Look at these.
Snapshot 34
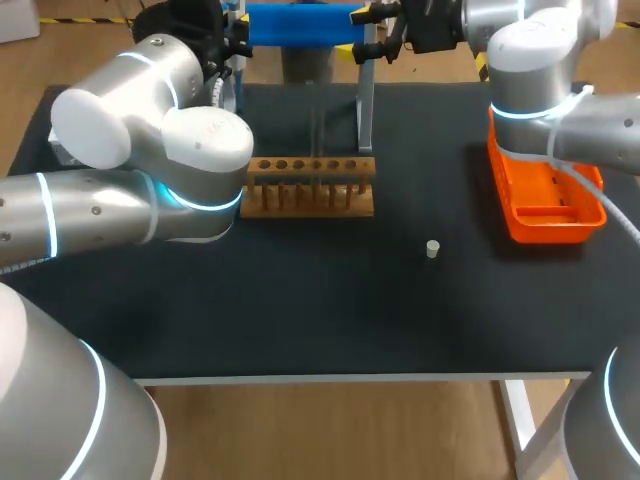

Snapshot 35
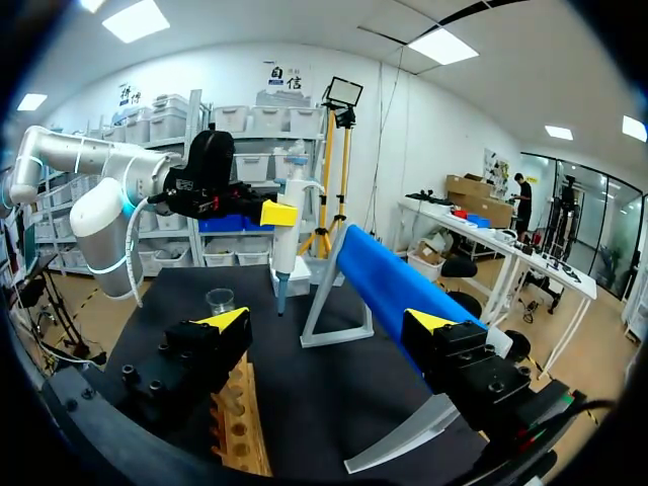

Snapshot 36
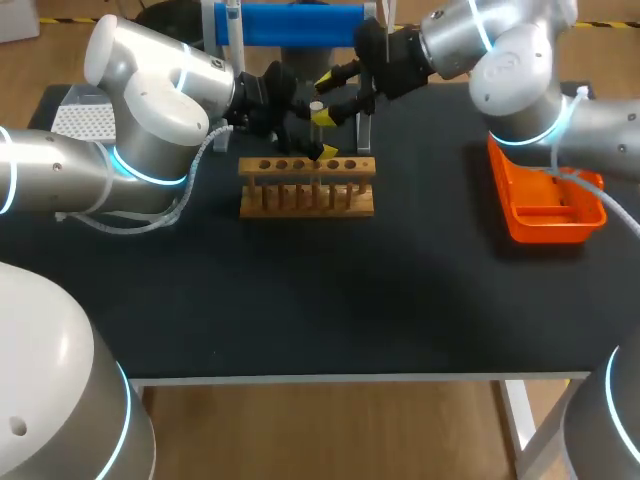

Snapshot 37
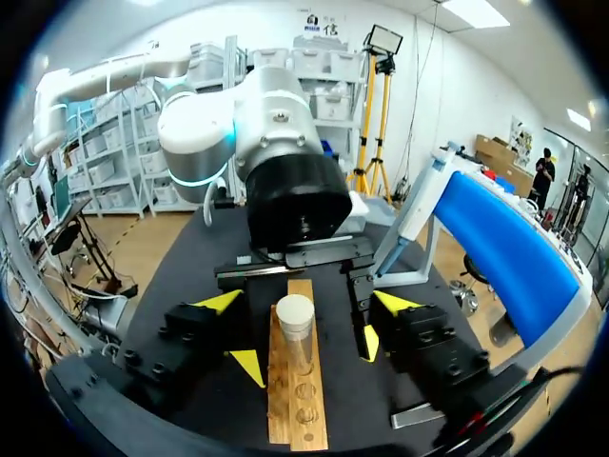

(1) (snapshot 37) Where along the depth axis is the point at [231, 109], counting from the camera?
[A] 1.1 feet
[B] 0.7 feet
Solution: [B] 0.7 feet
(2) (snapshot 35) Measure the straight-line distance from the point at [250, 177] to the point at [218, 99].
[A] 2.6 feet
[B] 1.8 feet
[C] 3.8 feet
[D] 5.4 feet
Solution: [C] 3.8 feet
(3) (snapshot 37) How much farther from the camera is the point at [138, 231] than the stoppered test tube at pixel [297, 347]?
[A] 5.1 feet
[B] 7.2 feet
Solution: [A] 5.1 feet
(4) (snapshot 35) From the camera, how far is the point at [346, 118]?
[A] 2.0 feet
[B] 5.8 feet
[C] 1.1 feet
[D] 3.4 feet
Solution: [B] 5.8 feet
